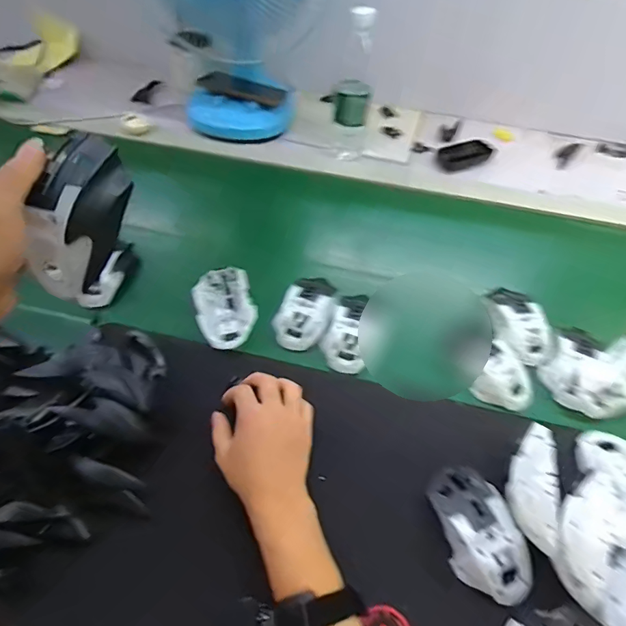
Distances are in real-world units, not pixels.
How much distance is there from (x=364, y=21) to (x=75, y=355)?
0.633 metres

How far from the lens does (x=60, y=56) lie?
107.4 cm

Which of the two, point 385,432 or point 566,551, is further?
point 385,432

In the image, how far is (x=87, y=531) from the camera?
0.398 metres

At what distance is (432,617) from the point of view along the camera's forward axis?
0.503 m

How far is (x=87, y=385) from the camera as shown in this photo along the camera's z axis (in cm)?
44.1

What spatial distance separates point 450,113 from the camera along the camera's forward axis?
89.8 centimetres

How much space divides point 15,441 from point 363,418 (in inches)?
14.68

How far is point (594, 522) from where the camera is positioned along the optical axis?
37.0cm

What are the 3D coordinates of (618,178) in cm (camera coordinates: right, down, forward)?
(56.3, -24.9, 80.0)

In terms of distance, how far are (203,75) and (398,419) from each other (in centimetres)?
76.5

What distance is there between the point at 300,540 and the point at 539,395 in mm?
333

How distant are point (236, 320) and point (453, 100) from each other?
0.665m

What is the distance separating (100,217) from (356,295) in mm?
344

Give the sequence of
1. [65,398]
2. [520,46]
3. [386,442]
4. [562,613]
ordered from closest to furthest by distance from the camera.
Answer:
[562,613] → [65,398] → [386,442] → [520,46]

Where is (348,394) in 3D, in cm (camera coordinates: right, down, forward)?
(4.5, 10.3, 54.5)

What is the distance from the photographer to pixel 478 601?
19.51 inches

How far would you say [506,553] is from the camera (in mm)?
378

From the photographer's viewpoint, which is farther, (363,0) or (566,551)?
(363,0)

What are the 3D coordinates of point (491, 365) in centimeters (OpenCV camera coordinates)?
(20.3, 6.0, 49.5)

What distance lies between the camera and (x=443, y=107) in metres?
0.891

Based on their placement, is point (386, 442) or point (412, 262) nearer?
point (386, 442)

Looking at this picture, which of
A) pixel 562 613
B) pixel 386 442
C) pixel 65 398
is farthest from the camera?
pixel 386 442
